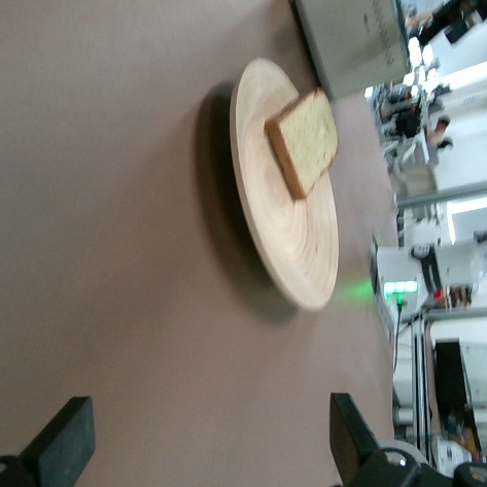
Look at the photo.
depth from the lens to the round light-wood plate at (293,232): 513 mm.
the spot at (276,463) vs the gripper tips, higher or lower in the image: Lower.
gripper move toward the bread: Right by 92 mm / up by 179 mm / forward by 367 mm.
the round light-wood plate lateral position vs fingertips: Right by 80 mm.
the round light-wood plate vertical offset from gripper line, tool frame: Up by 56 mm.
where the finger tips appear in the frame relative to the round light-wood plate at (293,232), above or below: Below.
